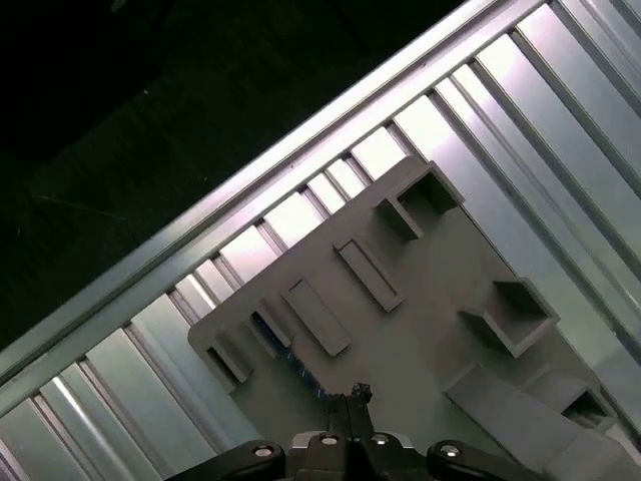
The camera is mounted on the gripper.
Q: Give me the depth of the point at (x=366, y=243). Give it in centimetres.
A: About 28.0 centimetres from the camera.
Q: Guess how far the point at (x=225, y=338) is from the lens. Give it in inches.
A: The depth is 10.6 inches.
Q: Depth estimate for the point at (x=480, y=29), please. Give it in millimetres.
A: Looks like 297 millimetres.
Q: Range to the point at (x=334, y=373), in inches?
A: About 10.8 inches from the camera.
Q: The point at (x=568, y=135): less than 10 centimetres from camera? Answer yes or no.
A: No
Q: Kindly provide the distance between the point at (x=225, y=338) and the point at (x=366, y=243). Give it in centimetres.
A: About 11.7 centimetres.
